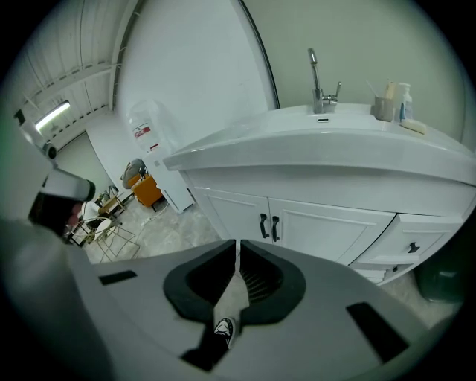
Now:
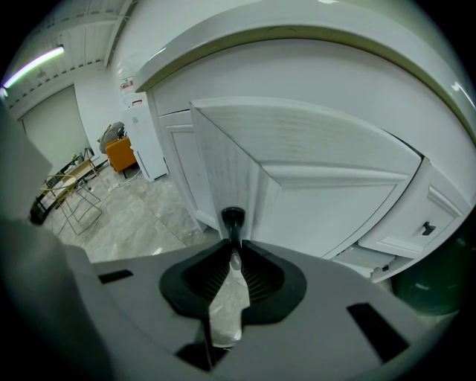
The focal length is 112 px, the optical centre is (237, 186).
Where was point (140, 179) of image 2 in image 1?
[170, 212]
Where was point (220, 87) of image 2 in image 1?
[247, 186]
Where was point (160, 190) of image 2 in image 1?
[191, 220]
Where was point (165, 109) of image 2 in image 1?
[201, 184]
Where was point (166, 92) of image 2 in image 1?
[201, 176]
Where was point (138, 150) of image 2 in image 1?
[165, 189]
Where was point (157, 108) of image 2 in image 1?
[192, 181]
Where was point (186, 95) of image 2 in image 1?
[220, 183]
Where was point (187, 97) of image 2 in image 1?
[221, 184]
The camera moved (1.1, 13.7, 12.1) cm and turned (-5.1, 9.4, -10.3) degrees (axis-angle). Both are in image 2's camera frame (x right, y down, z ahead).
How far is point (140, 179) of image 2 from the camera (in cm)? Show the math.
In image 1: (170, 212)
Lens distortion: too large to triangulate
Estimated depth ≈ 122.6 cm
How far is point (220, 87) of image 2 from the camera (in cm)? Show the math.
In image 1: (247, 186)
Lens distortion: too large to triangulate
Estimated depth ≈ 14.7 cm
